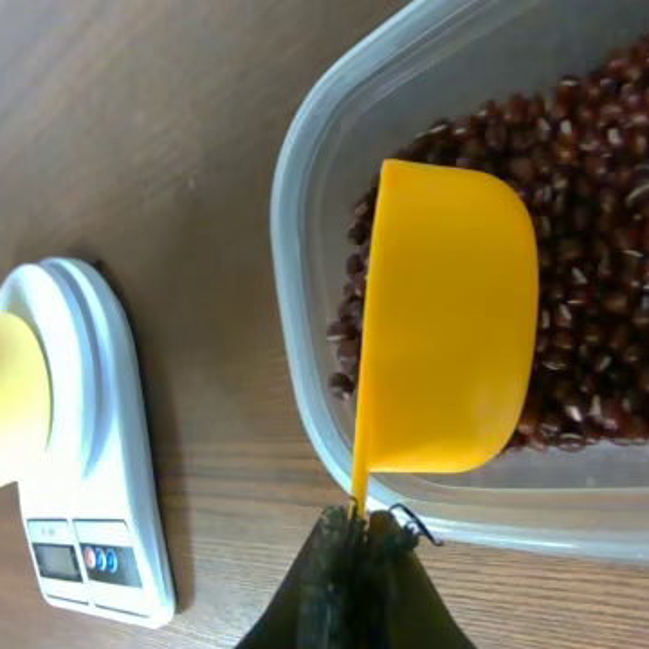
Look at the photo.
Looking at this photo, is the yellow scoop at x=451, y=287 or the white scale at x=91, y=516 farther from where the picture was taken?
The white scale
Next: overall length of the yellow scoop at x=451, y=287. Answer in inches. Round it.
2 inches
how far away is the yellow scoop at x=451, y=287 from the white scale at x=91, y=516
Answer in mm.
319 millimetres
